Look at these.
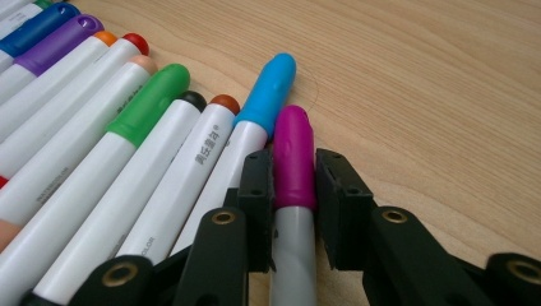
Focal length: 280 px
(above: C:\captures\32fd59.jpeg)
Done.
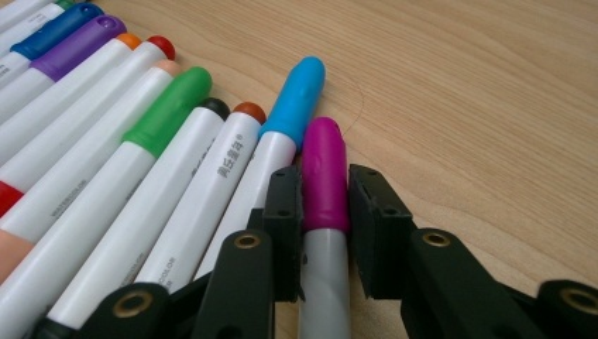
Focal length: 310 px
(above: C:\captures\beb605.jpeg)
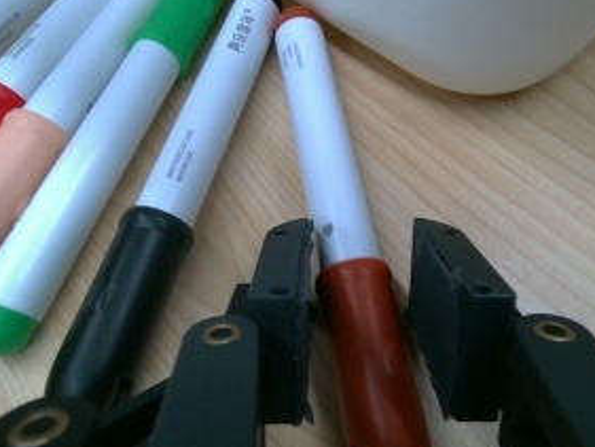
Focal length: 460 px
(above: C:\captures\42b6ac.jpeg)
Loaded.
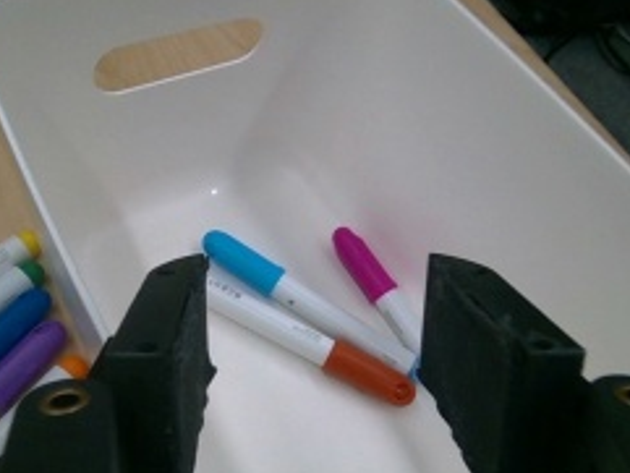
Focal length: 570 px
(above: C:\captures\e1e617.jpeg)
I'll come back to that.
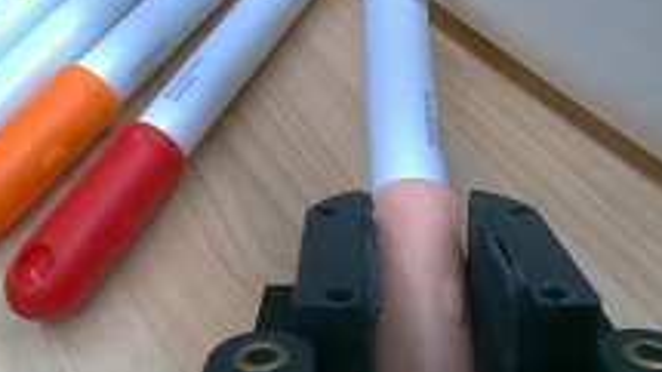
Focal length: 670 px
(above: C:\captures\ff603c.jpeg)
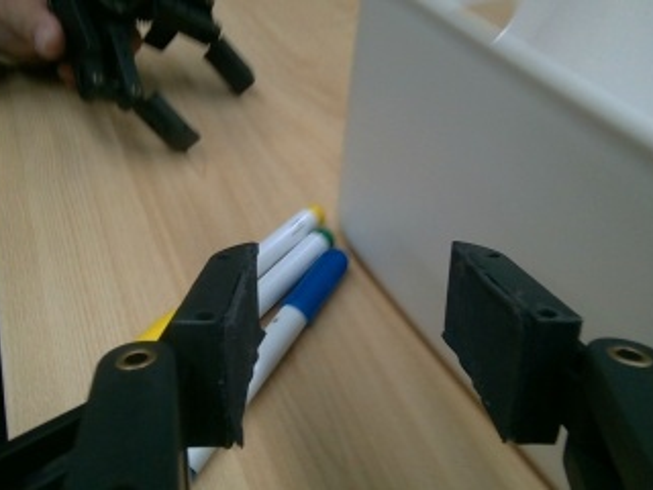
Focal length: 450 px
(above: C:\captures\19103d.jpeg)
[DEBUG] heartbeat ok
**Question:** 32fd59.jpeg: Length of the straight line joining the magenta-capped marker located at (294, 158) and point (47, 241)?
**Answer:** Roughly 8.6cm

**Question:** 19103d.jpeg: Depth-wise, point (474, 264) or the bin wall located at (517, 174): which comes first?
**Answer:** Point (474, 264)

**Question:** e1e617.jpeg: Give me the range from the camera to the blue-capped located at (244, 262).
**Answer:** Roughly 29.3cm

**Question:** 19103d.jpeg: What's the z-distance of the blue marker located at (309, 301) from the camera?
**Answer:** Roughly 21.8cm

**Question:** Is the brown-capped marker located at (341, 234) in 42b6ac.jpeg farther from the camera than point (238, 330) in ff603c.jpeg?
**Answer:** No

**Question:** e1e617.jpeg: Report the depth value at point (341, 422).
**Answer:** Roughly 28.3cm

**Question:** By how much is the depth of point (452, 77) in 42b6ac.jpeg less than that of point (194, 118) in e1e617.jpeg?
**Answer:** 15.9cm

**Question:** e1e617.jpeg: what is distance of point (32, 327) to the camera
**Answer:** Roughly 25.8cm

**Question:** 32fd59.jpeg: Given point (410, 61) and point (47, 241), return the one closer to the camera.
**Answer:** Point (47, 241)

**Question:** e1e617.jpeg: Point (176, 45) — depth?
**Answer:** Roughly 40.2cm

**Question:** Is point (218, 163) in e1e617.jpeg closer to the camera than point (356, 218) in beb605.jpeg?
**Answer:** No

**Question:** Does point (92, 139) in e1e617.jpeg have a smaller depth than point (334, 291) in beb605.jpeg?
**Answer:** No

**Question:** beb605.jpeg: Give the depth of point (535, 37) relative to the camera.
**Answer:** Roughly 16.7cm

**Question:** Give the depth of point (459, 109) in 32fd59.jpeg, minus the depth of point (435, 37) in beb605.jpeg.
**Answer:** -3.1cm

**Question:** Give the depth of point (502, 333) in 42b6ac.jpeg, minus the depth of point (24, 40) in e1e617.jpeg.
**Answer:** -12.7cm

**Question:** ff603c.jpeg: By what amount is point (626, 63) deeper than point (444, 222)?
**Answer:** Roughly 4.3cm

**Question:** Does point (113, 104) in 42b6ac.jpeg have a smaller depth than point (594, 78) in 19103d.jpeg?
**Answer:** Yes

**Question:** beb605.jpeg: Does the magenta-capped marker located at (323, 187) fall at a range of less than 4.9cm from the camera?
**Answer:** No

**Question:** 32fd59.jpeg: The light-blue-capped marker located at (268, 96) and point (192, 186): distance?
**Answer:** Roughly 4.5cm

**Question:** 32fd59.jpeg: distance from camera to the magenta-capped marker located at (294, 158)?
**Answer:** Roughly 8.8cm

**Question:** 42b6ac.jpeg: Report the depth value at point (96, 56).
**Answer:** Roughly 13.4cm

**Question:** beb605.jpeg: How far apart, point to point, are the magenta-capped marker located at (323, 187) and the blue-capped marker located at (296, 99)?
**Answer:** Roughly 3.8cm

